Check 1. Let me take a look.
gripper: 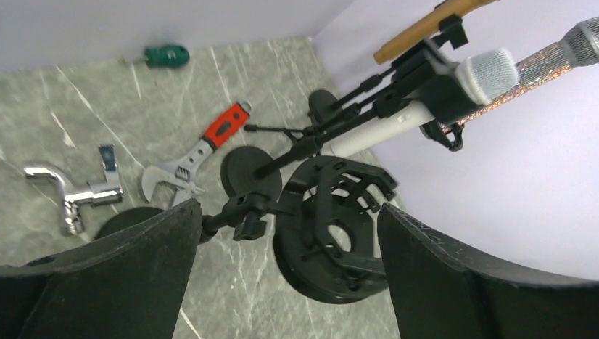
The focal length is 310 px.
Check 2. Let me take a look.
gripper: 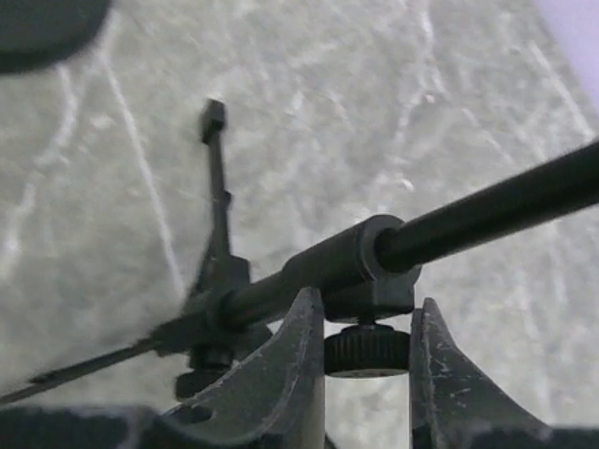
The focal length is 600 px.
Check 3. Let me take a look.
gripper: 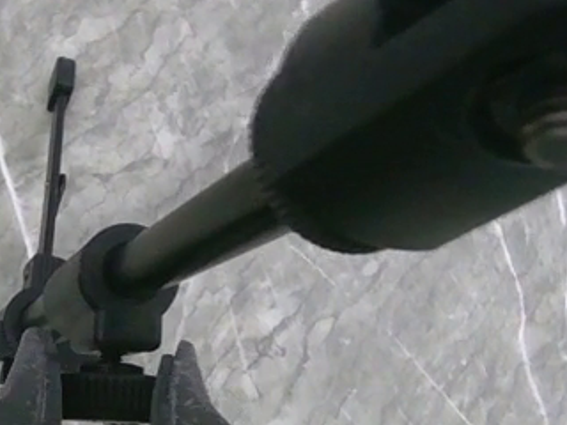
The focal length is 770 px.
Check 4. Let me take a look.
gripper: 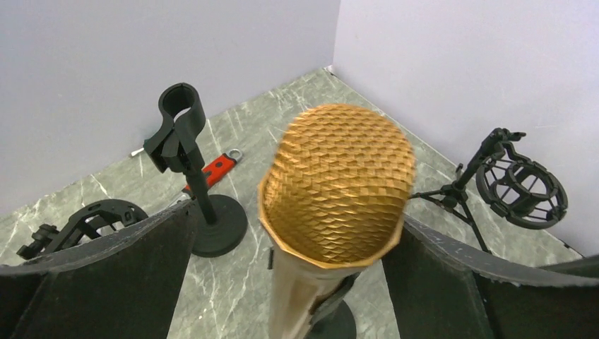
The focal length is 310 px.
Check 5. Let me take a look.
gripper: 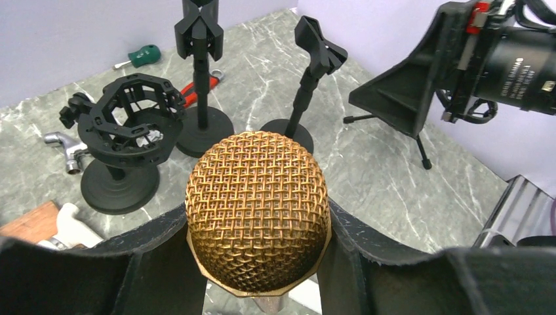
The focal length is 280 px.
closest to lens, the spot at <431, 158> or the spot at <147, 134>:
The spot at <147, 134>.
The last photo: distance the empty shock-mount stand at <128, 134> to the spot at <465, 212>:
59cm.
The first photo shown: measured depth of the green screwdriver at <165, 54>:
44cm.
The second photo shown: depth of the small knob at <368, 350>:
10cm.
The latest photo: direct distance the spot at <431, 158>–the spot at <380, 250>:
61cm.
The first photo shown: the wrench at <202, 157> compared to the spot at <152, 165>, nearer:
The spot at <152, 165>.
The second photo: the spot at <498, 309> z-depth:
38cm.
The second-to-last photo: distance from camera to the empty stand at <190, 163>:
32cm.
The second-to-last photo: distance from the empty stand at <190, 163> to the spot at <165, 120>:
5cm.
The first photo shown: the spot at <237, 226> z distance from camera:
23cm.
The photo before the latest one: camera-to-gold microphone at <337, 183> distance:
10cm.
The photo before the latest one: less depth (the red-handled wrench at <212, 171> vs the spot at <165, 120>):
The spot at <165, 120>.
